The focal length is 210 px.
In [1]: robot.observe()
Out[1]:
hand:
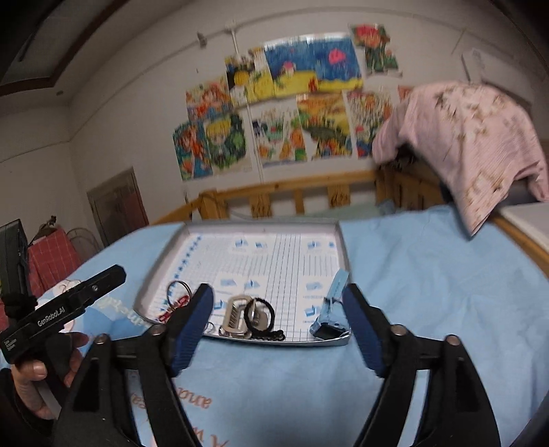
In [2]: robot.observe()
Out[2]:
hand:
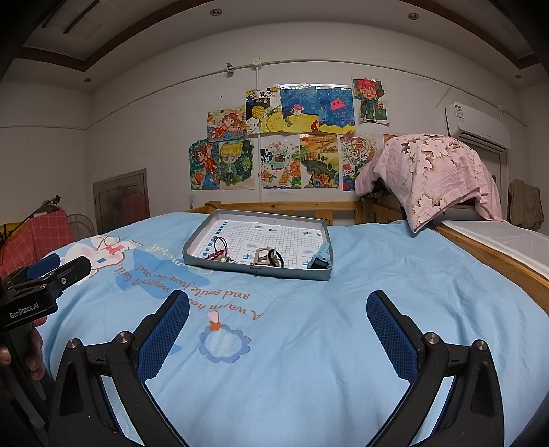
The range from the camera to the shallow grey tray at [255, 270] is 18 inches.
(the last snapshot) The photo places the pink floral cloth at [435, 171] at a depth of 21 inches.
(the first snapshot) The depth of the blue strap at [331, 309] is 10 inches.
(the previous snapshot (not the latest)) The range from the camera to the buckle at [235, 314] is 11 inches.
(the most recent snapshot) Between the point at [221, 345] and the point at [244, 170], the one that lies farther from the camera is the point at [244, 170].
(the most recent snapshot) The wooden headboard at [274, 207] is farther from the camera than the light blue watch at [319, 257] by 38 inches.
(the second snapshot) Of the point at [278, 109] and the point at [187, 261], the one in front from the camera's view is the point at [187, 261].
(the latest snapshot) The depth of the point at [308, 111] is 50 inches.
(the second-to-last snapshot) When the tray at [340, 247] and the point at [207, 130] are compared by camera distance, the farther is the point at [207, 130].
